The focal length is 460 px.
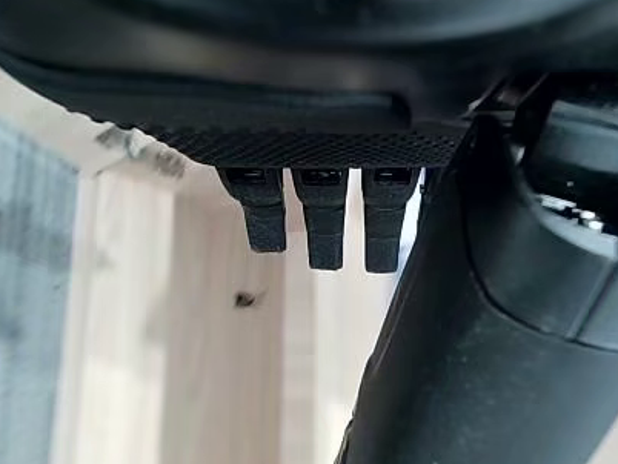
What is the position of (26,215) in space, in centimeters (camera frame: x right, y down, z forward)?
(-30.7, -1.7, 56.0)

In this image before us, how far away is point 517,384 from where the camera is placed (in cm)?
5.5

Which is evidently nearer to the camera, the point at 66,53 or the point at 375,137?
the point at 66,53

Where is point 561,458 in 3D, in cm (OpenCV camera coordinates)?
(3.4, 3.1, 5.8)

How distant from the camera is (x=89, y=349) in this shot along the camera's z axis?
22.89 inches

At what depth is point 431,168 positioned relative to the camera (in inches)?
4.59

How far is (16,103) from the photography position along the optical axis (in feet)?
1.74

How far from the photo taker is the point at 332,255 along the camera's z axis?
0.611 feet

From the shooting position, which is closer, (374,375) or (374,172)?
(374,375)

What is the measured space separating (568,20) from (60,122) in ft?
1.96

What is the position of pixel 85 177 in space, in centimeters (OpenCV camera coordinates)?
(-26.6, -6.5, 60.5)

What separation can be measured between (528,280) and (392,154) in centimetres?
5.3

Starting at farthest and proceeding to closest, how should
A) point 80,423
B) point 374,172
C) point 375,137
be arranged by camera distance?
point 80,423 > point 374,172 > point 375,137

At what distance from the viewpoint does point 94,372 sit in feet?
1.90

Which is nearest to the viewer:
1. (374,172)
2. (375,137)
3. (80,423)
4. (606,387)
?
(606,387)

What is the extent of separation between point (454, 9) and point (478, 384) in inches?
1.71

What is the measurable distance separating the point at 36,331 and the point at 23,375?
4.8cm

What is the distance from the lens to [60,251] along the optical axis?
1.896ft

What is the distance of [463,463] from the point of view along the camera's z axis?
0.207ft

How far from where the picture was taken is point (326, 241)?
0.18m

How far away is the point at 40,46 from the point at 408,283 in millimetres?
51

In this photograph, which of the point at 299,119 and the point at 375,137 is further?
the point at 375,137
